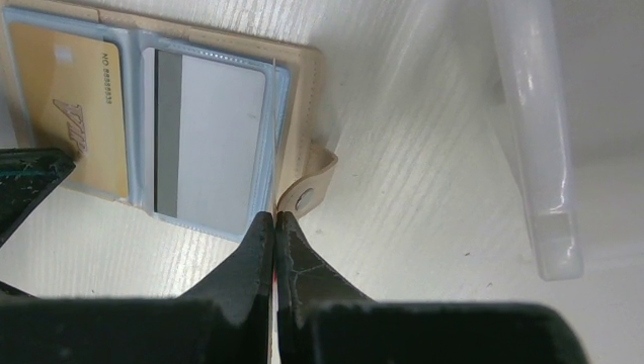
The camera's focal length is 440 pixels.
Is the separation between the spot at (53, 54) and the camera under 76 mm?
No.
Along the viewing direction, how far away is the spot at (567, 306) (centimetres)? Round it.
~22 cm.
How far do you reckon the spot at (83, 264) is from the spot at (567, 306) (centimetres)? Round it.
~27 cm.
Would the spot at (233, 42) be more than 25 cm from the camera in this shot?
No.
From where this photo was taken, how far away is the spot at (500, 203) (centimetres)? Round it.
~20 cm.
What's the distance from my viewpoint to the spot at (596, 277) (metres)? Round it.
~0.21 m.
